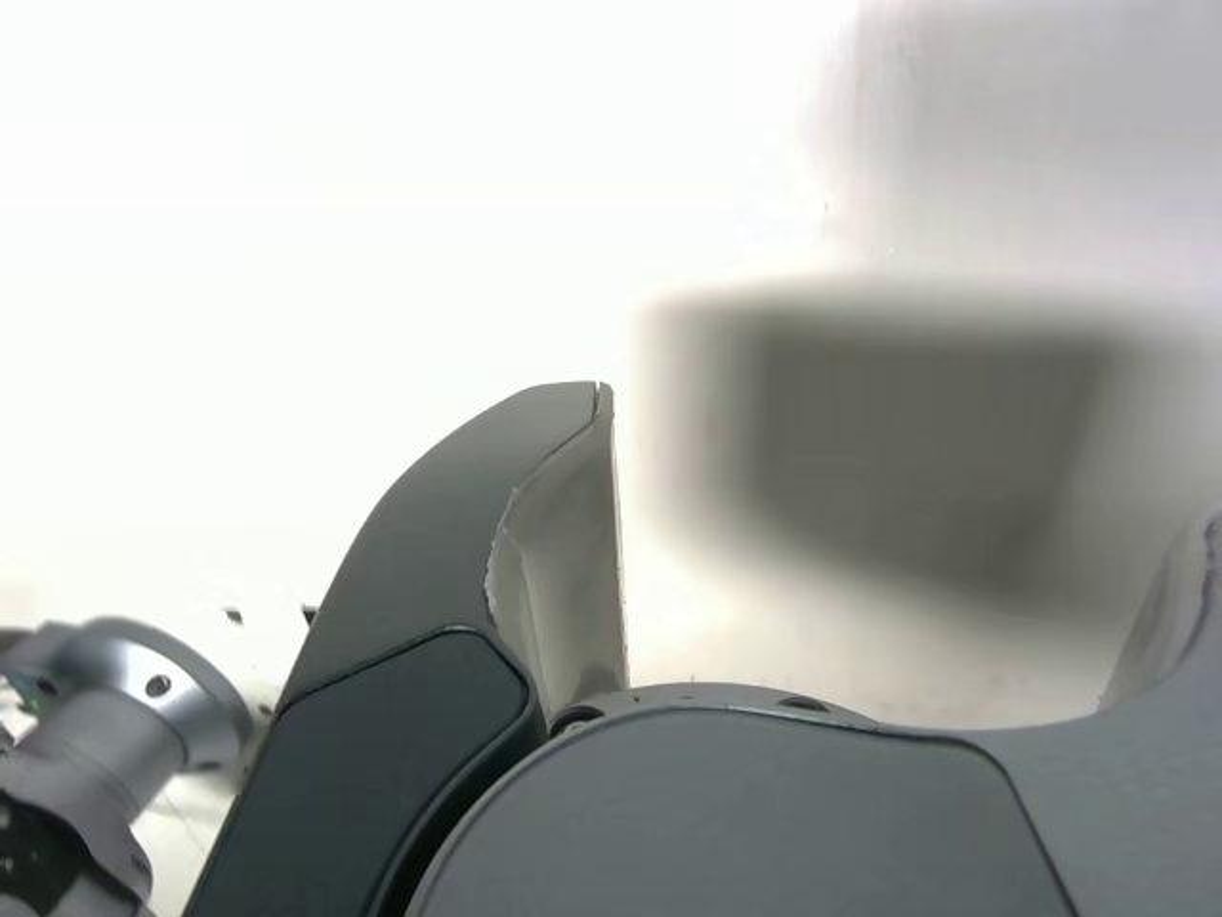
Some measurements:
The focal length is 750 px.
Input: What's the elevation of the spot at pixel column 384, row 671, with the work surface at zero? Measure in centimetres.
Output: Its height is 15.0 cm.
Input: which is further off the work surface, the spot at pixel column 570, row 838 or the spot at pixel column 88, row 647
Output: The spot at pixel column 570, row 838 is higher.
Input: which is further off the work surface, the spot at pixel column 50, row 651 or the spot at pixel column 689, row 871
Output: The spot at pixel column 689, row 871 is higher.
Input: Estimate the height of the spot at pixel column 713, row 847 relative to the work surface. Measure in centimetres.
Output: Its height is 16.2 cm.
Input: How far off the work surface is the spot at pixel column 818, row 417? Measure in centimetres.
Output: It's 0.0 cm up.
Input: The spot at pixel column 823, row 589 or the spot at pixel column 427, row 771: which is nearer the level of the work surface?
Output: It's the spot at pixel column 823, row 589.
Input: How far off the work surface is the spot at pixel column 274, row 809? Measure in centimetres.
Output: It's 16.4 cm up.
